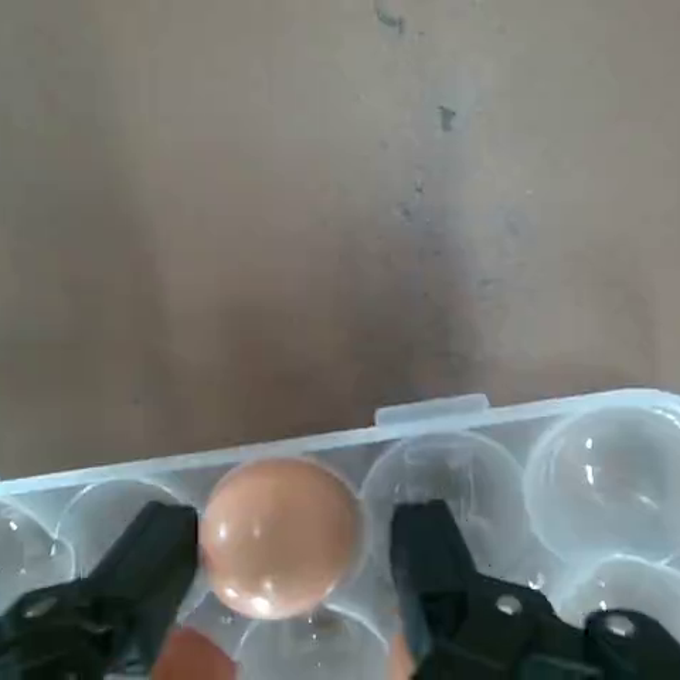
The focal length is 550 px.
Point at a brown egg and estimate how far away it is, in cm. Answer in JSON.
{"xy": [281, 523], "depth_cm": 14.0}
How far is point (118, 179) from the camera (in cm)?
17.9
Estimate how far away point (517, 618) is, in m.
0.092
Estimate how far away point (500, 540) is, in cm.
16.3
